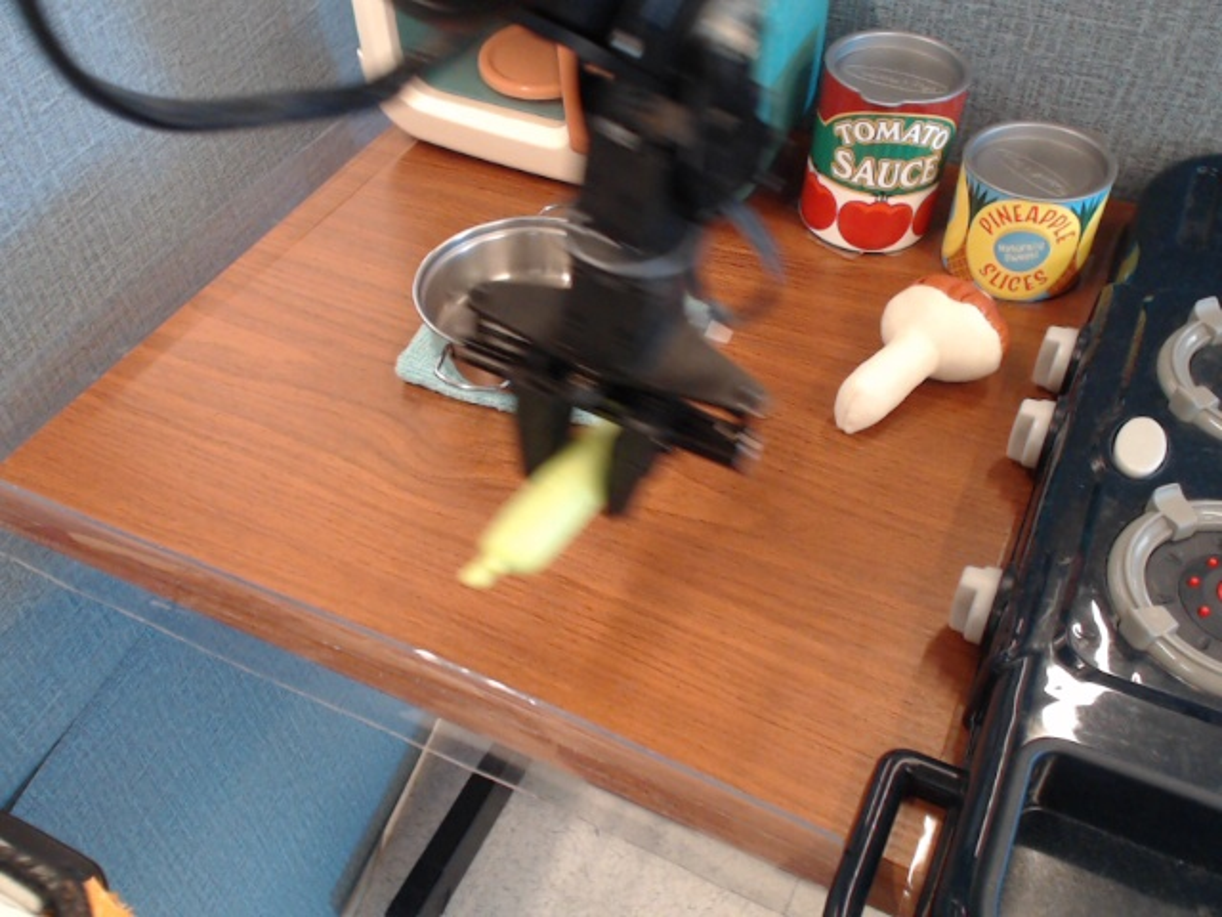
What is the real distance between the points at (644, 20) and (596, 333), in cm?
11.7
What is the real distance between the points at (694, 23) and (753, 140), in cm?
5.5
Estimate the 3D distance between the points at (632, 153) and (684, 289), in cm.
7.0
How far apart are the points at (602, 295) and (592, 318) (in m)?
0.010
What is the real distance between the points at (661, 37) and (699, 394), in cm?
12.4
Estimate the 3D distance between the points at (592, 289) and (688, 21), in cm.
9.5
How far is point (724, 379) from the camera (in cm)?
35.6
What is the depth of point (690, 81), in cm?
27.0
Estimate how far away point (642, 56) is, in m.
0.248
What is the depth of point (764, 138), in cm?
31.1
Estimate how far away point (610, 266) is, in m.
0.314
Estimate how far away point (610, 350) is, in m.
0.348
